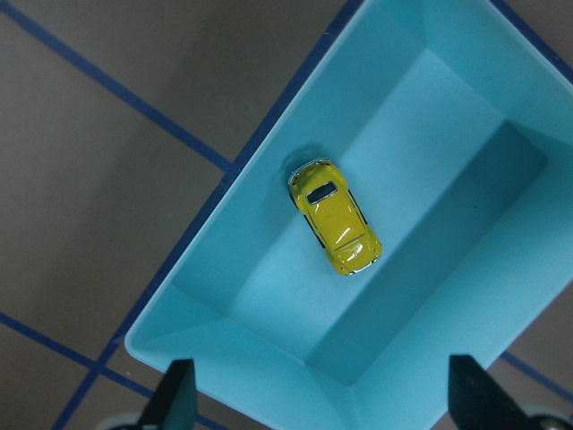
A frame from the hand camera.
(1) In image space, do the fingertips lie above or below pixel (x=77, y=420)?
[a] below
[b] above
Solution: [b]
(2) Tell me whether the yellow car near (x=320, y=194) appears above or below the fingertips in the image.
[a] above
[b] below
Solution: [a]
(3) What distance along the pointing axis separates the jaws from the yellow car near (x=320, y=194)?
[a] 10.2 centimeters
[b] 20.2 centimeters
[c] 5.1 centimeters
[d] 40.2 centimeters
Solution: [b]
